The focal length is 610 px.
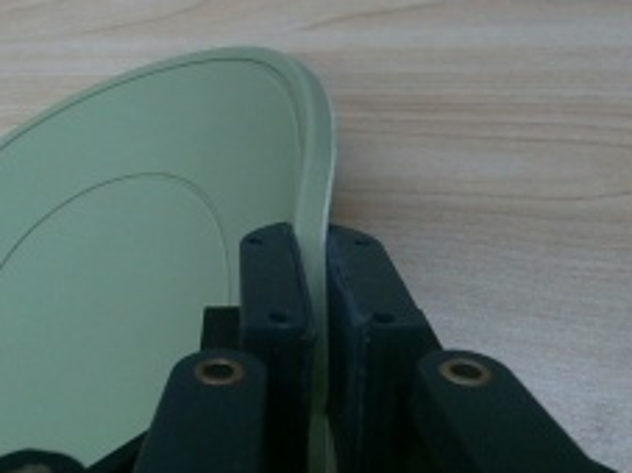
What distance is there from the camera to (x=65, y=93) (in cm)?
19.5

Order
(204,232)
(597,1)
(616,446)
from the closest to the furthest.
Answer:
(616,446)
(204,232)
(597,1)

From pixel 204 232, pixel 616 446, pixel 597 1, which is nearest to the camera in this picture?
pixel 616 446

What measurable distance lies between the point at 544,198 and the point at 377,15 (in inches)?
2.99

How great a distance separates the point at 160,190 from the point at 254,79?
0.04m

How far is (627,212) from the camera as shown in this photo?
0.15 meters

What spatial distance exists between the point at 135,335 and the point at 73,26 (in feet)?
0.41

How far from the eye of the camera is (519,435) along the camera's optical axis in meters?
0.06

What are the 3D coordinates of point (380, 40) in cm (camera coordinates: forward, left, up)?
(18.2, -1.9, 5.8)

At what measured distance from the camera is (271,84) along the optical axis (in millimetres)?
162

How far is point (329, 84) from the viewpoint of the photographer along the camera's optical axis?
179 millimetres

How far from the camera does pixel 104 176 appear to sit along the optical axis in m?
0.17

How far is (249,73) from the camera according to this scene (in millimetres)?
166

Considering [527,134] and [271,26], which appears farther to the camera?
[271,26]

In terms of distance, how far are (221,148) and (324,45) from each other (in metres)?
0.05

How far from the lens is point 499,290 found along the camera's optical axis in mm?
147

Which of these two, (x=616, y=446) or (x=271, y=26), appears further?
(x=271, y=26)

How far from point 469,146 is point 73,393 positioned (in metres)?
0.12

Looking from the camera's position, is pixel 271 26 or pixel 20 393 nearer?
pixel 20 393

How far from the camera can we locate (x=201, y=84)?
171 mm

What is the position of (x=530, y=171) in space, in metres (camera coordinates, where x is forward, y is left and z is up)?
(0.158, -0.053, 0.016)

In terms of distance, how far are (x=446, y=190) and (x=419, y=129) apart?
2.0 centimetres

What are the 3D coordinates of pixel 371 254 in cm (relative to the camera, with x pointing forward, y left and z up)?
(9.8, -0.9, -0.3)
